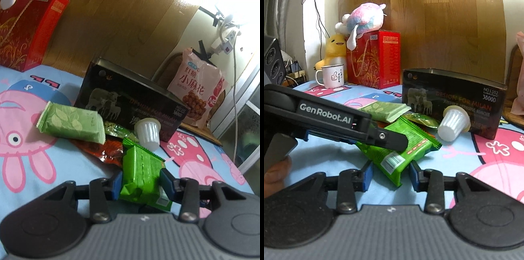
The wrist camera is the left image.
### If I drew a straight line from the small dark green packet near (117, 131) to the black box near (131, 104), how long would it be?
I get 5.9 cm.

### Estimate the distance between the camera and the white ribbed jelly cup near (148, 136).
That's 23.0 cm.

### Depth reading at the bright green snack packet near (141, 174)?
Close to 13.8 cm.

### Tell me the distance from the viewpoint to the spot at (192, 62).
Looks like 41.9 cm.

### Please report the distance between the lens and the pale green leaf-print packet near (71, 122).
Maybe 17.3 cm.

### Depth reading at the small dark green packet near (117, 131)?
Maybe 21.5 cm.

### Camera-to-black box near (131, 104) range?
Somewhere near 24.7 cm.

